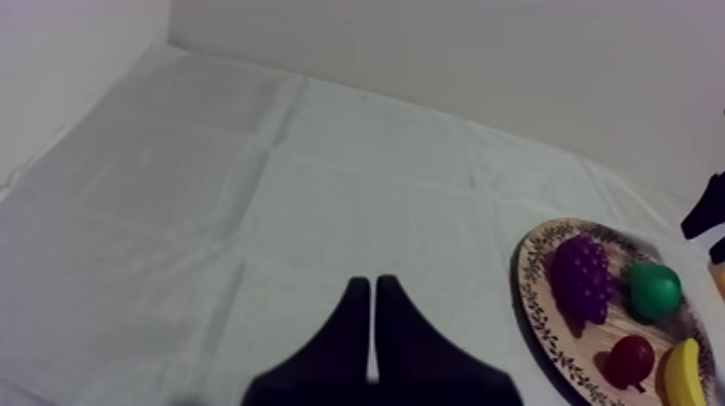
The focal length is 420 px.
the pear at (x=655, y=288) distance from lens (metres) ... 0.399
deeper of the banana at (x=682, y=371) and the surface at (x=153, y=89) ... surface at (x=153, y=89)
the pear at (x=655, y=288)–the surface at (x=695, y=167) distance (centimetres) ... 55.7
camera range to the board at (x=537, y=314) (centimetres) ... 37.4
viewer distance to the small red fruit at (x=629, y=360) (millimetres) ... 322
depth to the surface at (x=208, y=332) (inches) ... 11.4
